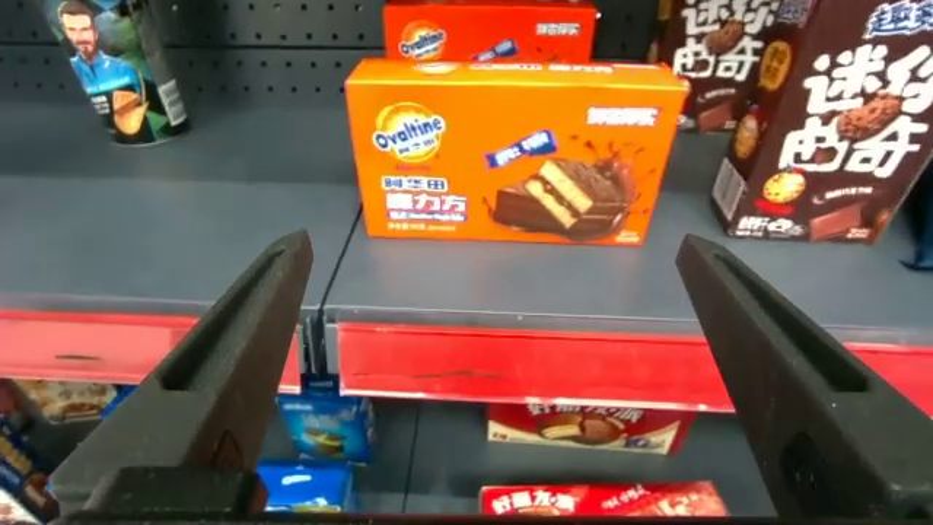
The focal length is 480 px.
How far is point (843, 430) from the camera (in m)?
0.067
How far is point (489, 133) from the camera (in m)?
0.257
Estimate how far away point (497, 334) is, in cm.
24.8
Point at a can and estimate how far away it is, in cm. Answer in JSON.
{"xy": [105, 31], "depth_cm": 38.2}
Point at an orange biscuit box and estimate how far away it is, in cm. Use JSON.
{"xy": [510, 152], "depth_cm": 26.3}
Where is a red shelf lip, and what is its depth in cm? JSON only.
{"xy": [63, 344], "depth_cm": 26.6}
